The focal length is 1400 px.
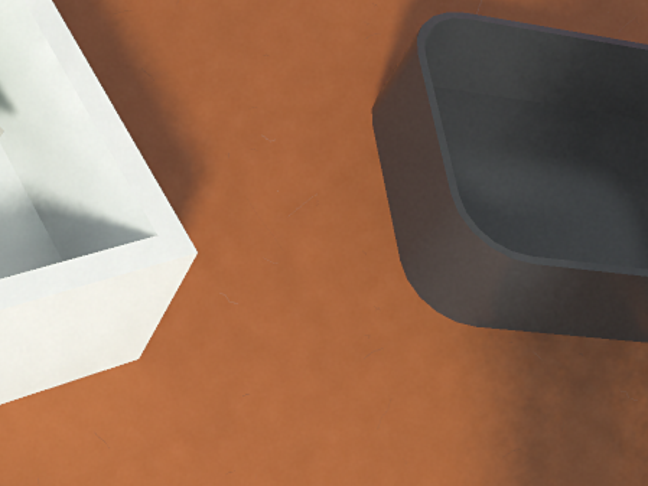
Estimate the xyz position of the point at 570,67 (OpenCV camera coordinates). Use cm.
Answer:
(12.0, -8.6, 69.3)

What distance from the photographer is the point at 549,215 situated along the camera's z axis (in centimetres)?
66.9

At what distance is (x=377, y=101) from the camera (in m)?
0.664

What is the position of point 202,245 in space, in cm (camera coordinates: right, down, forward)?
(-5.1, 0.1, 58.4)

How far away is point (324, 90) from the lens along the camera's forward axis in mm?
664

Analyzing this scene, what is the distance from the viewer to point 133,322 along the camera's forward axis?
507 mm

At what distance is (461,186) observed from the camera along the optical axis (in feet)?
2.158

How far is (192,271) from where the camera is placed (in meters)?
0.574

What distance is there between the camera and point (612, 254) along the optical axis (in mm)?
670

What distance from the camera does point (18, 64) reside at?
0.538 metres

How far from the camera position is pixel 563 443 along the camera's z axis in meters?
0.598
